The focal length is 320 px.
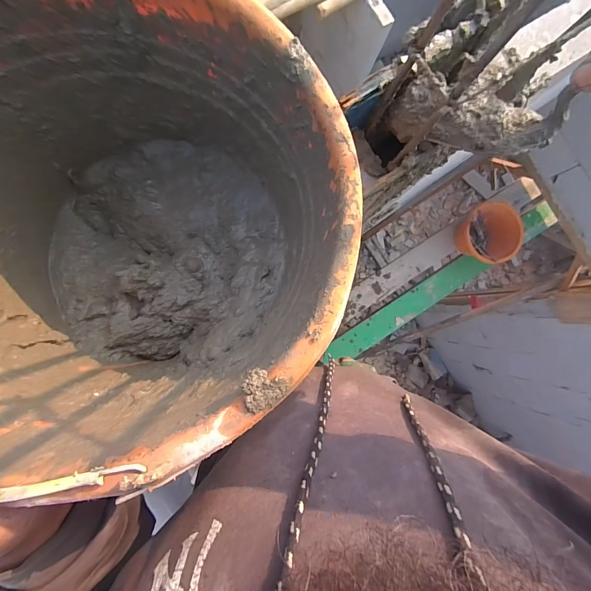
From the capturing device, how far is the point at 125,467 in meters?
0.15

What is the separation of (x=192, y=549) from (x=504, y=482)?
22.6cm

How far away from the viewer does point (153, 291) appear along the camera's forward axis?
0.904 ft

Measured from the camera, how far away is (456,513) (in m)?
0.19

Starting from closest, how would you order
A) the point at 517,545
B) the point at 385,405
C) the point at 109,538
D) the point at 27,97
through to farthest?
the point at 517,545
the point at 27,97
the point at 109,538
the point at 385,405

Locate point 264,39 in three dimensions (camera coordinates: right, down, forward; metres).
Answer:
(-0.017, -0.138, 0.172)

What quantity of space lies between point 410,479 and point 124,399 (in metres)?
0.21

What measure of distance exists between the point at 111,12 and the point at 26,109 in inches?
3.88

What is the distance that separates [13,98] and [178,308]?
0.584ft

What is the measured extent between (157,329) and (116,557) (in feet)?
0.65

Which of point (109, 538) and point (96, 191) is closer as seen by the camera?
point (109, 538)

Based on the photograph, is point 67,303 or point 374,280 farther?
point 374,280

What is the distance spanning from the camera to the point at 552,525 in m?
0.20

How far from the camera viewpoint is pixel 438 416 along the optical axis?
0.34 meters

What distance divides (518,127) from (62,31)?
1.152ft

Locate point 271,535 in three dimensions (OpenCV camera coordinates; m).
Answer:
(-0.015, 0.150, 0.200)

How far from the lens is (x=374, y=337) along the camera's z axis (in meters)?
1.50

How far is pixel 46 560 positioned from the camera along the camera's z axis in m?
0.21

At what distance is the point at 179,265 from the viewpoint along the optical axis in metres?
0.28

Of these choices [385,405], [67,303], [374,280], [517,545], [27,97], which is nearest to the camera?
[517,545]

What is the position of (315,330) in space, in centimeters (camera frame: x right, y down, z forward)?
(1.1, 1.9, 16.7)

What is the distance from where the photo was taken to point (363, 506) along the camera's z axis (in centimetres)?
21.0

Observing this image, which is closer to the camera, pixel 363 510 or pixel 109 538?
pixel 363 510
